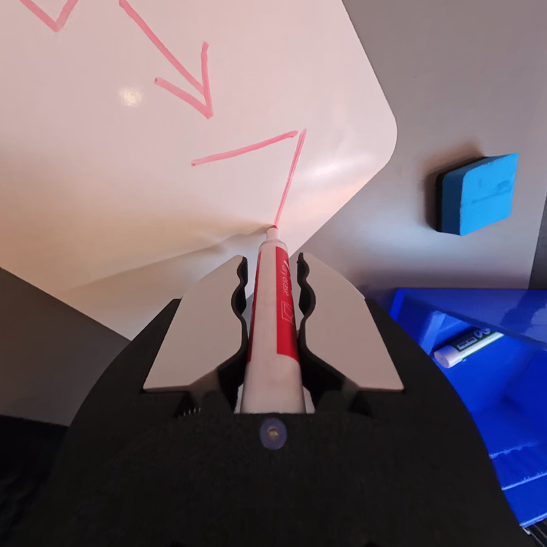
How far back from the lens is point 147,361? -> Maybe 0.069 meters.
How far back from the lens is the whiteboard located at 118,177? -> Maybe 0.125 meters.
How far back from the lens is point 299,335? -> Maybe 0.079 meters.
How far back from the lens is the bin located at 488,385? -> Maybe 0.311 meters.
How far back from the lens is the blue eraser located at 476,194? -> Maybe 0.168 meters.
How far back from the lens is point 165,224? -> Maybe 0.139 meters.
